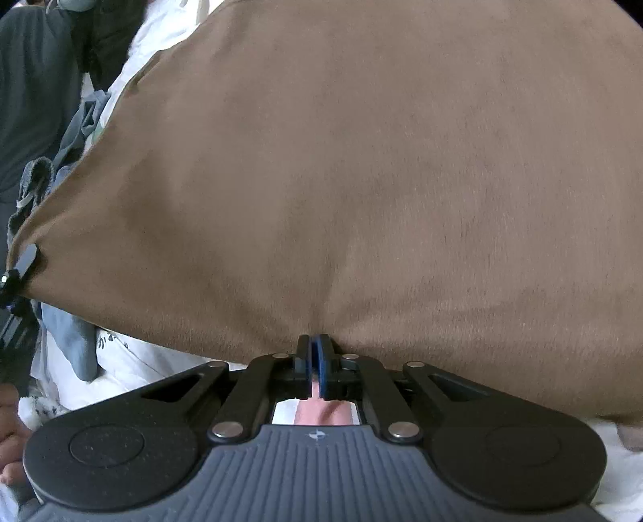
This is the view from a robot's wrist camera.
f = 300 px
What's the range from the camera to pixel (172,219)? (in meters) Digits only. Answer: 0.179
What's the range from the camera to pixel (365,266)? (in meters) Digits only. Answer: 0.139
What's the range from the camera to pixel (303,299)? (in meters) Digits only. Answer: 0.143
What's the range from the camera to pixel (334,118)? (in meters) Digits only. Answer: 0.162
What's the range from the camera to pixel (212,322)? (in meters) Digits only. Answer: 0.150
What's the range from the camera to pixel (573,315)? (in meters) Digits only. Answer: 0.098
